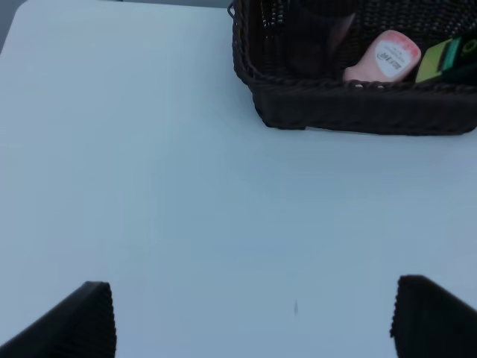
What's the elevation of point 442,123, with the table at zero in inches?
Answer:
1.5 inches
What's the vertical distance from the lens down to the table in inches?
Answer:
16.9 inches
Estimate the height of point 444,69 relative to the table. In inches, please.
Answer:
3.1 inches
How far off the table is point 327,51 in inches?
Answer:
2.2 inches
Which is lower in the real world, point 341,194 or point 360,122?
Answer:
Point 341,194
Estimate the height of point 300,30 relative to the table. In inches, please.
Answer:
3.0 inches
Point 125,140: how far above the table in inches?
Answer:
0.0 inches
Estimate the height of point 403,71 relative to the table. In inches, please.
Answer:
2.1 inches
